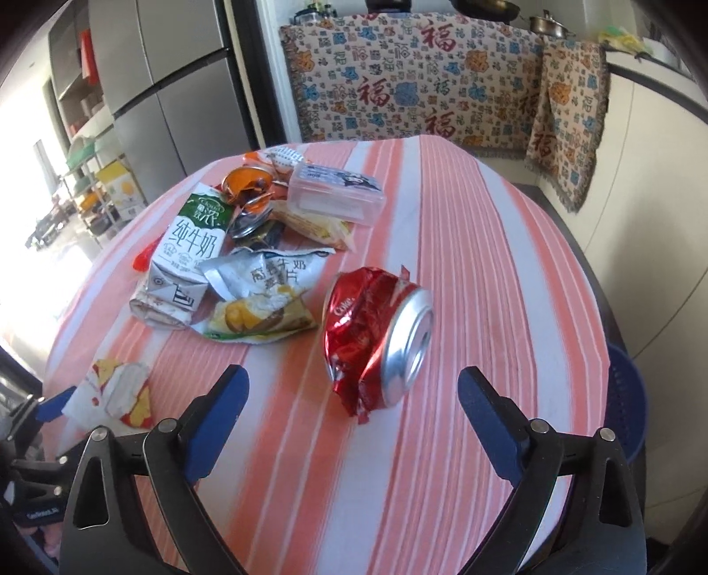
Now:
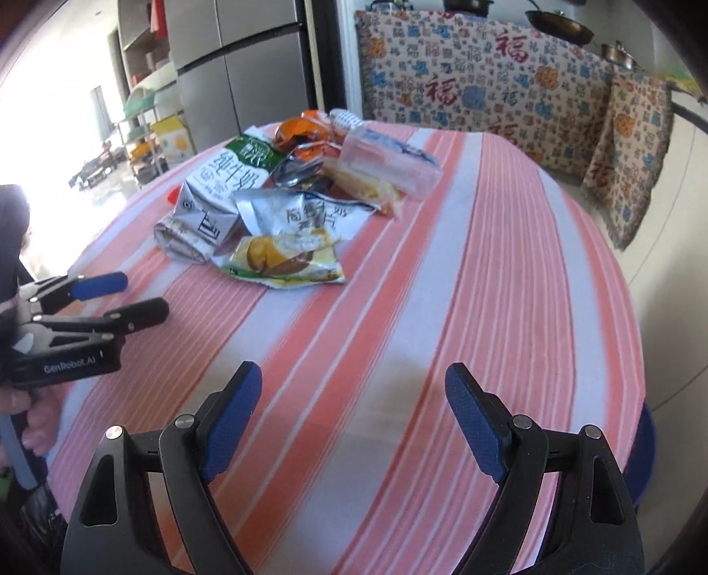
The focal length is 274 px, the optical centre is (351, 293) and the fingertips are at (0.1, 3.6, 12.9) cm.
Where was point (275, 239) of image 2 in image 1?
[247, 302]
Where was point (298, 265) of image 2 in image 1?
[273, 321]
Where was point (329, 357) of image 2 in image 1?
[318, 397]
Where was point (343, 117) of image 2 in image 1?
[283, 155]
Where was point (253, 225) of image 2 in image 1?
[224, 291]
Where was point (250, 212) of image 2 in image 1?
[218, 279]
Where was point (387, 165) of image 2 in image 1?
[333, 198]
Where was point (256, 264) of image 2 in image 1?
[236, 327]
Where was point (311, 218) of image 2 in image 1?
[274, 275]
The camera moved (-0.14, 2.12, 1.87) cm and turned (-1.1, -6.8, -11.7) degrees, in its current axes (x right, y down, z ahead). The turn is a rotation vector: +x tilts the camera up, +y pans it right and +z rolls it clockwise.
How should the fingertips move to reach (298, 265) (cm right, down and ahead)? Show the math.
In image 1: (273, 321)
Lens distortion: small
With the camera's turn undone = (273, 321) rotated by (1.1, 6.8, 11.7) degrees = (304, 302)
Disparity in y = 302 - 265 = 37 px
Pixels from centre = 302 - 293 = 9 px
Depth = (focal length * move down - pixels from centre * move ahead) / disparity = (274 * 2.12 - 9 * 1.87) / 37 = (580.88 - 16.83) / 37 = 564.05 / 37 = 15.2 cm
Right of the camera = (x - centre x) * depth / focal length = (298 - 351) * 15.2 / 274 = -2.9 cm
Down from the camera = (y - centre y) * depth / focal length = (265 - 293) * 15.2 / 274 = -1.6 cm
From the fingertips = (right, down, depth) - fingertips = (-2.9, -1.6, 15.2) - (0.1, 3.6, 12.9) = (-3.0, -5.2, 2.3) cm
Between the fingers? no
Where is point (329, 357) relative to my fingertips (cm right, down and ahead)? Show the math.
In image 1: (318, 397)
Lens distortion: too large to triangulate
Estimated depth: about 13.2 cm
Right of the camera = (x - centre x) * depth / focal length = (329 - 351) * 13.2 / 274 = -1.1 cm
Down from the camera = (y - centre y) * depth / focal length = (357 - 293) * 13.2 / 274 = 3.1 cm
From the fingertips = (right, down, depth) - fingertips = (-1.1, 3.1, 13.2) - (0.1, 3.6, 12.9) = (-1.2, -0.5, 0.3) cm
Between the fingers? yes
